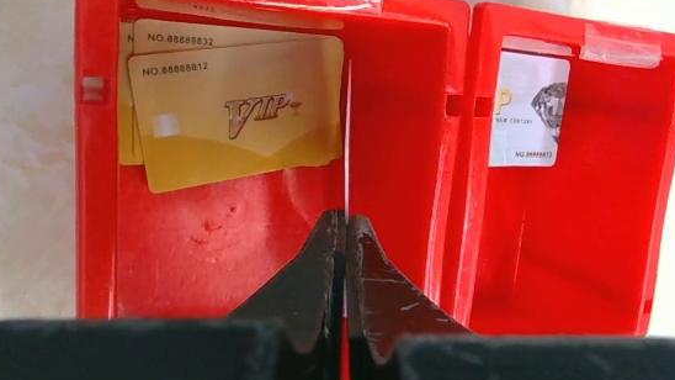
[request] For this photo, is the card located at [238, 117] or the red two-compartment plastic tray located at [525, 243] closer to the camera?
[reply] Closer: the card
